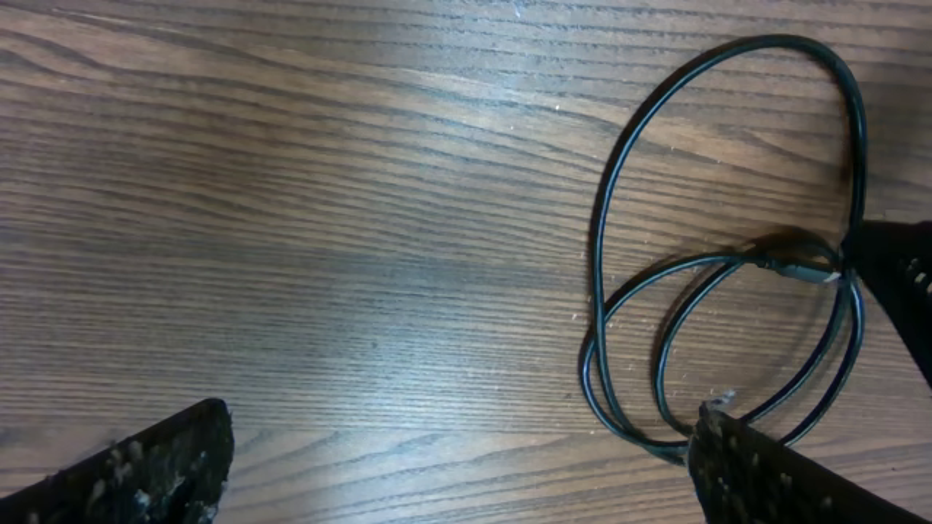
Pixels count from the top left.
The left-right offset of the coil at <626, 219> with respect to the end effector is 7.1 centimeters to the right.
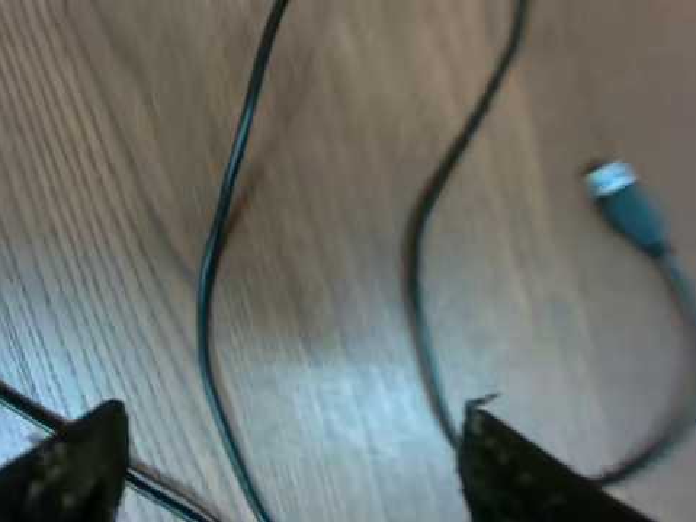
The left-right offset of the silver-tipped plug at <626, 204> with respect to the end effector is 14.7 centimeters to the right.
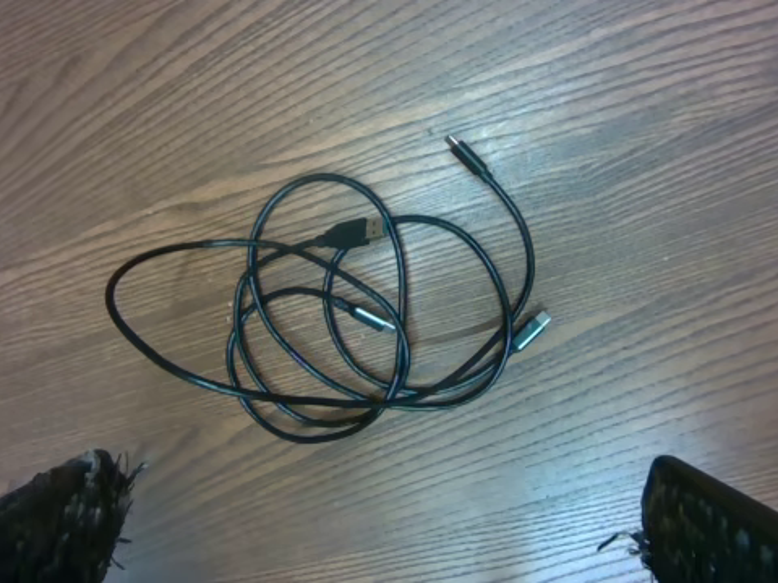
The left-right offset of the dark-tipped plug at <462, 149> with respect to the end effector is 4.1 centimeters to the right.
